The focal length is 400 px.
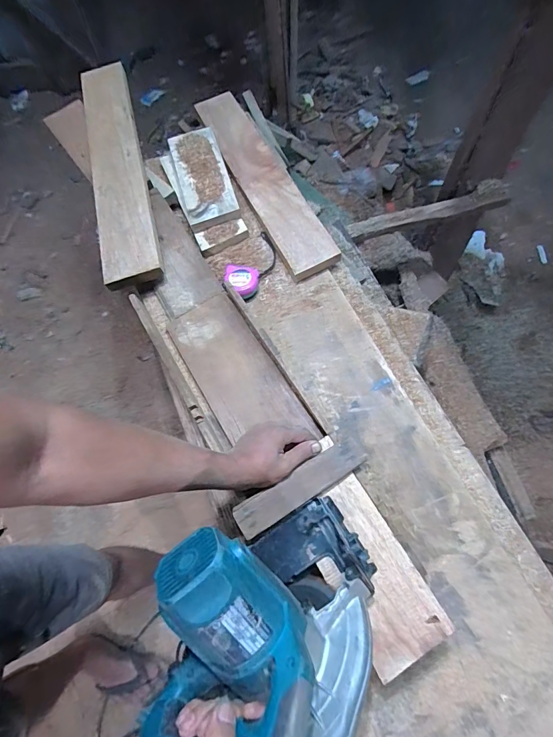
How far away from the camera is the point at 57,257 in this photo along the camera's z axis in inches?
67.53

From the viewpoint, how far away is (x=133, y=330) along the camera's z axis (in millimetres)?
1529

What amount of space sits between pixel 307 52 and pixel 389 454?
244.5cm

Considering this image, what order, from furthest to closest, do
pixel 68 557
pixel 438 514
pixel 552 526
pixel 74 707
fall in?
pixel 552 526 > pixel 74 707 > pixel 68 557 > pixel 438 514

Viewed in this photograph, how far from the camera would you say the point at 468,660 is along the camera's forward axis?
0.534 m

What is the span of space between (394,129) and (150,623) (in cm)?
224.0

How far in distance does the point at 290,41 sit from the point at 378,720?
1963 millimetres

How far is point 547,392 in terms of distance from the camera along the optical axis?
5.011 feet

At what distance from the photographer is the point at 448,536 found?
1.953 feet

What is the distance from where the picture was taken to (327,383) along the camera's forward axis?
711 mm

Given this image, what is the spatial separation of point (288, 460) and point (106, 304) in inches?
51.34

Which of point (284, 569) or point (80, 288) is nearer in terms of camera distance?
point (284, 569)

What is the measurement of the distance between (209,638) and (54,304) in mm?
1520

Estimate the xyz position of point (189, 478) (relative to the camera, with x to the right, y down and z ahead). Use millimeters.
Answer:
(-101, 127, 465)

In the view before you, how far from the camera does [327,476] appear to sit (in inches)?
21.34

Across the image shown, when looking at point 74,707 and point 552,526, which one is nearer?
point 74,707

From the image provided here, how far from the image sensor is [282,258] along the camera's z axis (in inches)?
32.41

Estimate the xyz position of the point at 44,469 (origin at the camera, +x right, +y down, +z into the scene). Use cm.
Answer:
(-20.1, 8.7, 35.0)

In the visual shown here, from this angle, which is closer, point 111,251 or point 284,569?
point 284,569

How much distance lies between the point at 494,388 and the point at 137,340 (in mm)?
1391

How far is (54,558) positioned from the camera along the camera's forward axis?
2.176ft

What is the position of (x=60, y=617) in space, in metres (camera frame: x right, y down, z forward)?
(-0.347, 0.398, 0.652)

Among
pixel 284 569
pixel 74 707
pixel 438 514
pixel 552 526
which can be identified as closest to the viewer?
pixel 284 569
